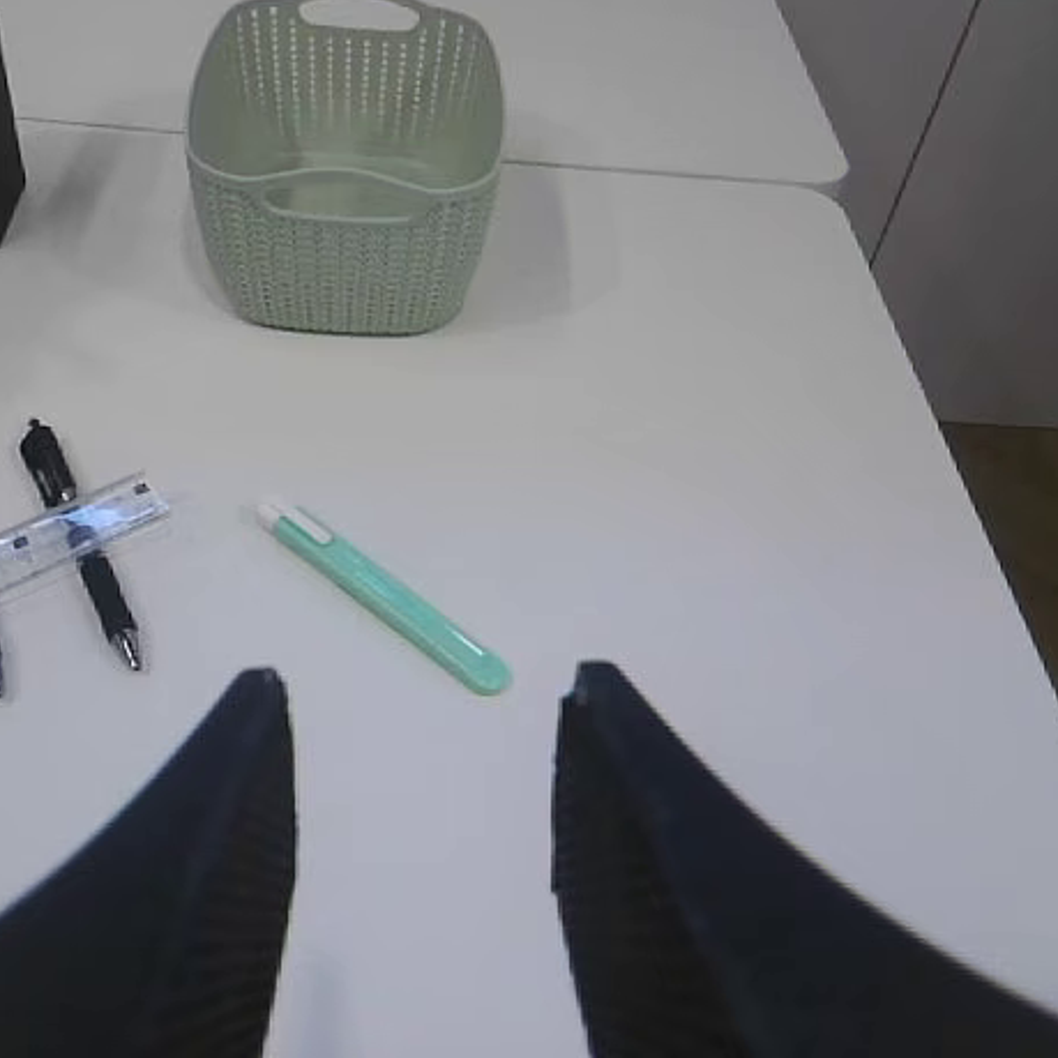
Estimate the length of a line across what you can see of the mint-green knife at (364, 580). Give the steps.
True size ≈ 12.6 cm
Edge pixels: (266, 505), (504, 688)
Size in the image = sqrt((504 - 266)^2 + (688 - 505)^2) = 300 px
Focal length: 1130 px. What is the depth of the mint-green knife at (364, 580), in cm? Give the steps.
Distance from the camera = focal length * true size / size in the image = 1130 * 12.6 / 300 = 47.5 cm
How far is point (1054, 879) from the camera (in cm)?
38.7
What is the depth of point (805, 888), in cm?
7.8
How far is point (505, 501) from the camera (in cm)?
50.0
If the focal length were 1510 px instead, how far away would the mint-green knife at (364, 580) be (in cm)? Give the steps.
Distance from the camera = focal length * true size / size in the image = 1510 * 12.6 / 300 = 63.4 cm
